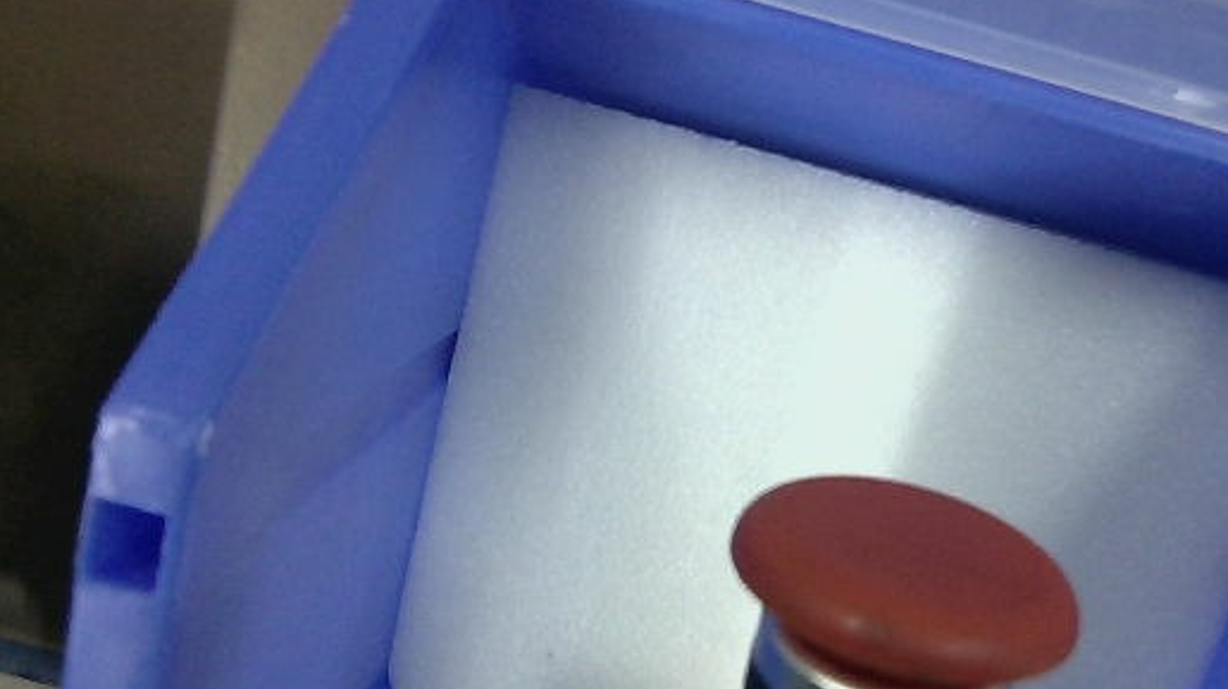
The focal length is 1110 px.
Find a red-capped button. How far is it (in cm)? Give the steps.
Position in the image: (902, 582)
Endpoints: (736, 534), (1073, 640)
Span in pixels = √((1073 − 736)² + (640 − 534)²) = 353 px
True span ≈ 4.0 cm
Distance = focal length × true span ÷ span in pixels = 1110 × 4.0 ÷ 353 = 12.6 cm
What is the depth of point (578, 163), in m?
0.223
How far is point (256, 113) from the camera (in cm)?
25.5
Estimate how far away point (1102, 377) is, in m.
0.230
